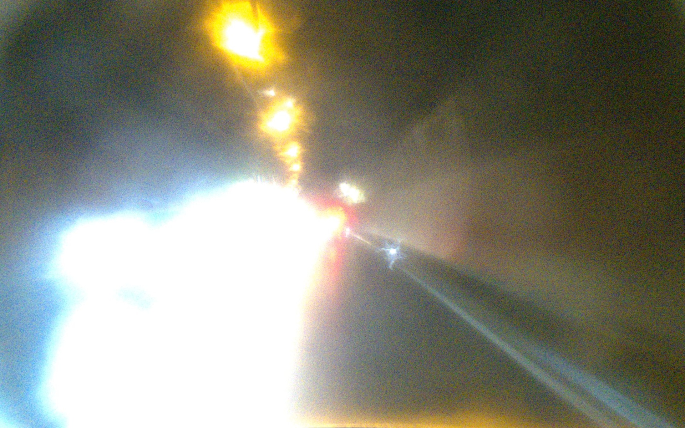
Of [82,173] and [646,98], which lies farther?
[82,173]

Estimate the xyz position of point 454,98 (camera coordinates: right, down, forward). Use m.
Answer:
(2.83, -2.84, 15.39)

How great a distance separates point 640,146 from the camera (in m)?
7.00

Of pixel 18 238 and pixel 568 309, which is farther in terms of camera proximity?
pixel 18 238

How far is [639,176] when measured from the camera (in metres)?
7.05

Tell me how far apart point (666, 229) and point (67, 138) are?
13.5m

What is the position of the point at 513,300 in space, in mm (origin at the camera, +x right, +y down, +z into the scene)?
(2663, 1390, 9290)

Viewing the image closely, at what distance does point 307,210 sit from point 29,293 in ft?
63.2

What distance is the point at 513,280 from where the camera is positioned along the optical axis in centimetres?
1120

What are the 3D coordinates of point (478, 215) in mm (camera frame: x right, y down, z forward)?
(3316, 127, 14618)

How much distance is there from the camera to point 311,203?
28858 millimetres

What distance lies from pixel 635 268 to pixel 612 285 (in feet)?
1.65

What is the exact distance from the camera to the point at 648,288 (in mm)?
6737

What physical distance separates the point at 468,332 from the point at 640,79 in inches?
150

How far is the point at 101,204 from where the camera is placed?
16534 mm

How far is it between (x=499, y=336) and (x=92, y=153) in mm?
13037

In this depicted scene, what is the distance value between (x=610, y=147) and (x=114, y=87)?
12.8 meters

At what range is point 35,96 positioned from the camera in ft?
40.4

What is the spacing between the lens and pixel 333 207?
2895 cm

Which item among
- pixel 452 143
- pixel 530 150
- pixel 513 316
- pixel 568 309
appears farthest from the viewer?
pixel 452 143

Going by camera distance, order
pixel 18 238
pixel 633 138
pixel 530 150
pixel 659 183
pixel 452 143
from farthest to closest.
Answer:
pixel 452 143 → pixel 18 238 → pixel 530 150 → pixel 633 138 → pixel 659 183

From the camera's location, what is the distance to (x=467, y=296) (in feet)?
32.7

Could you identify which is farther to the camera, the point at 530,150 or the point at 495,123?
the point at 495,123
